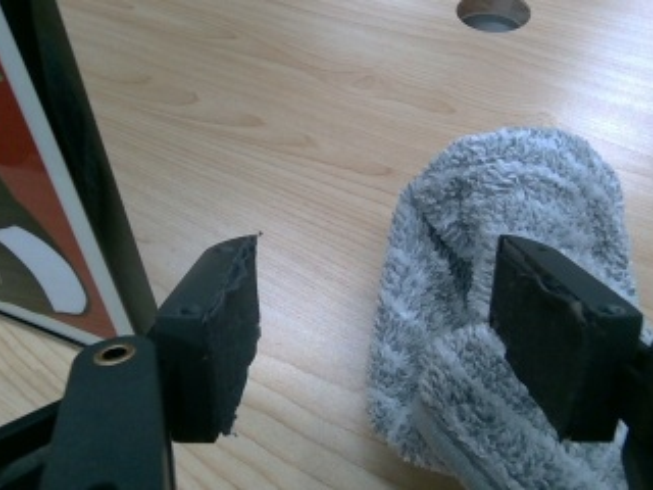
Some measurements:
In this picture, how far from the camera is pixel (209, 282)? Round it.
Estimated at 3 in.
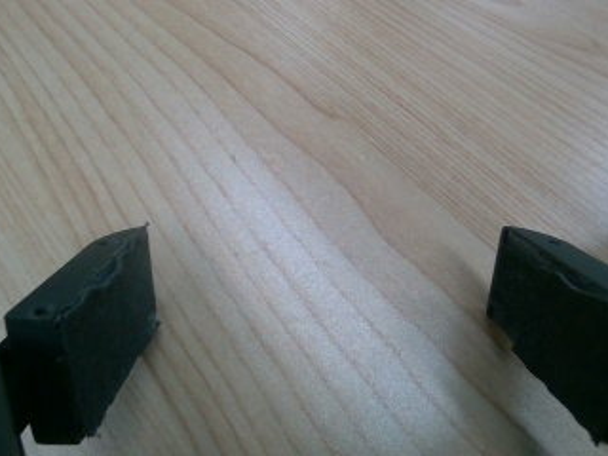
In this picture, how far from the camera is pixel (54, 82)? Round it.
Estimated at 5 in.
